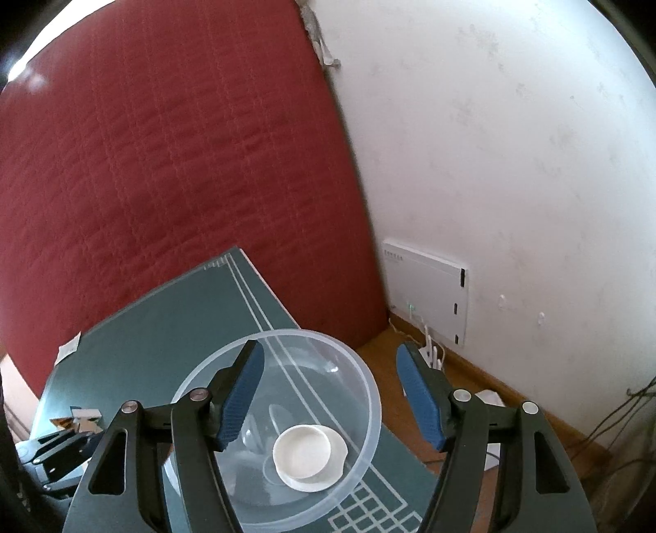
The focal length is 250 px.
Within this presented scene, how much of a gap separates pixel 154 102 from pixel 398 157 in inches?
28.82

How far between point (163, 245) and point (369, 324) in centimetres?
85.3

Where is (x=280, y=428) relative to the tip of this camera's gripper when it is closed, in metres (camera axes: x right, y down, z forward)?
(-0.045, 0.103, 0.072)

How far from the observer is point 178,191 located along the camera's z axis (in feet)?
1.922

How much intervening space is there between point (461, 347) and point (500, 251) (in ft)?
1.354

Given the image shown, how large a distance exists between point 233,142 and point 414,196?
54.4 centimetres

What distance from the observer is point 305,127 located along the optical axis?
0.699 metres

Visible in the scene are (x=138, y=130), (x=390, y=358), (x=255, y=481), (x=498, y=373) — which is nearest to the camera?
(x=255, y=481)

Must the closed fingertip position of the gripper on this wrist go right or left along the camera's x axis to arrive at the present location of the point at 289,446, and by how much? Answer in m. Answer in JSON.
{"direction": "left", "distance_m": 0.030}

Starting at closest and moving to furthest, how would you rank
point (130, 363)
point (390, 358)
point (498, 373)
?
point (130, 363) → point (498, 373) → point (390, 358)

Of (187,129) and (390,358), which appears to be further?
(390,358)

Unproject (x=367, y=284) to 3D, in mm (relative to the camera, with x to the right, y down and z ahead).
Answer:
(155, 29, 1006)

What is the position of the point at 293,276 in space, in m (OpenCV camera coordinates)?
(-0.114, -0.002, 0.840)

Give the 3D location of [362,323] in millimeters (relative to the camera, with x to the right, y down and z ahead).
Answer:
(146, 198, 1060)

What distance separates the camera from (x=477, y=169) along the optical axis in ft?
1.503

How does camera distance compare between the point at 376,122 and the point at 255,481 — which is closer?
the point at 255,481

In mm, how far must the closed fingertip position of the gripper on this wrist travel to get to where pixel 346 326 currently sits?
910

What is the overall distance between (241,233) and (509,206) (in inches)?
27.94

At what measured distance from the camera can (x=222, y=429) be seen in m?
0.062

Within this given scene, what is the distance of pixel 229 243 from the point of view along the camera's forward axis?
703mm

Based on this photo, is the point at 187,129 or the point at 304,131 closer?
the point at 187,129

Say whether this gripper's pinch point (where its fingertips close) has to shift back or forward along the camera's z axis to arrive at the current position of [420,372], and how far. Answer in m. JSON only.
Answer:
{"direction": "back", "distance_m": 0.044}

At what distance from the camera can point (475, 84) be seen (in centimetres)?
33.4

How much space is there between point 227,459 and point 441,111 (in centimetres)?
70.9

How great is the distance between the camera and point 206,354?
322 millimetres

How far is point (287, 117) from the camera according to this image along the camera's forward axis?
2.173ft

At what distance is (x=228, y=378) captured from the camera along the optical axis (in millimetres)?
82
